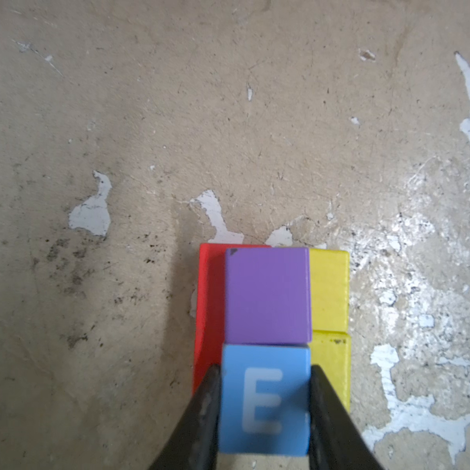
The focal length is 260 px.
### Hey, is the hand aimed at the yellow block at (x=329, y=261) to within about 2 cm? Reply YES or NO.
NO.

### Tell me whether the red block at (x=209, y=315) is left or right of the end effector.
From the hand's current position, the red block at (x=209, y=315) is to the left.

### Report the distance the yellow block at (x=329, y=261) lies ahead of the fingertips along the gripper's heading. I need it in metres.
The forward distance from the fingertips along the gripper's axis to the yellow block at (x=329, y=261) is 0.028 m.

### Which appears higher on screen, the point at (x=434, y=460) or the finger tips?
The finger tips are higher in the frame.

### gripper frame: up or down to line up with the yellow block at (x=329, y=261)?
In gripper coordinates, pointing straight at the yellow block at (x=329, y=261) requires the gripper to move up.

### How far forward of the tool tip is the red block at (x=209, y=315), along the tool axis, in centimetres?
Depth-wise, along the approach, the red block at (x=209, y=315) lies in front of the fingers by 1.6 cm.

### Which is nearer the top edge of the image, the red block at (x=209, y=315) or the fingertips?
The red block at (x=209, y=315) is closer to the top edge than the fingertips.

